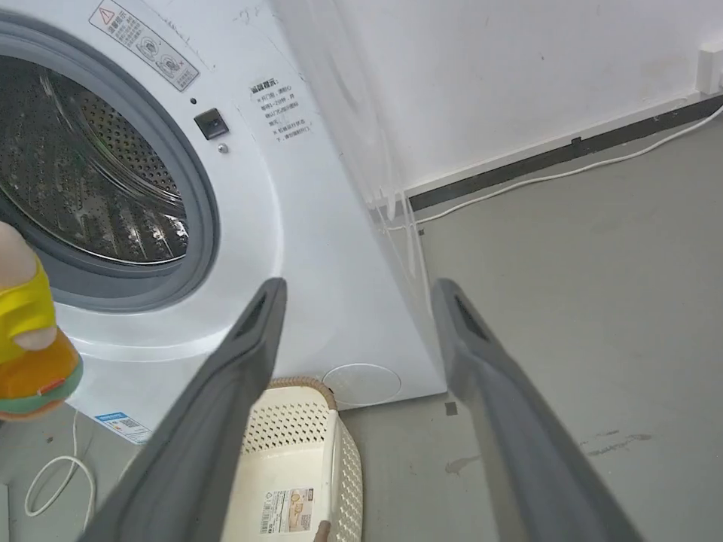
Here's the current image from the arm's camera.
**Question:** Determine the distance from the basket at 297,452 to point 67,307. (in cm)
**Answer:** 39.3cm

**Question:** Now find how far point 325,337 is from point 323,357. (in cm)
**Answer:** 4.2cm

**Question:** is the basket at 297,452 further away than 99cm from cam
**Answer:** no

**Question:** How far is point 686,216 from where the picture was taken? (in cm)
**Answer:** 63.7cm

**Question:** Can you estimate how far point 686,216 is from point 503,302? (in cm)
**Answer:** 34.7cm

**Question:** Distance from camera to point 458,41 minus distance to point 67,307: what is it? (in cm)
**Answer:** 23.9cm

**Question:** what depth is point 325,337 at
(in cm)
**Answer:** 45.9cm

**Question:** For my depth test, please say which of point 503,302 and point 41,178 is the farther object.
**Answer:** point 503,302

